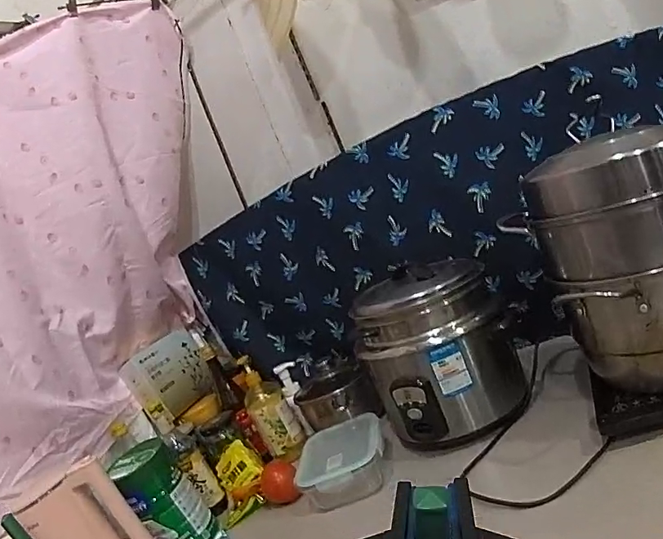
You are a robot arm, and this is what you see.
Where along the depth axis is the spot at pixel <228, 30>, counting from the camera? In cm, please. 116.3
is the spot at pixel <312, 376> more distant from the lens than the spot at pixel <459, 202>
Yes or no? Yes
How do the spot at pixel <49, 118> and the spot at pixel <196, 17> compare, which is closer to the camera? spot at pixel <49, 118>
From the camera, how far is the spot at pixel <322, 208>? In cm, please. 105.0
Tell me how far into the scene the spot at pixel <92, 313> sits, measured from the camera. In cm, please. 98.5
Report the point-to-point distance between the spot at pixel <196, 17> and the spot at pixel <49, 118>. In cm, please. 46.8
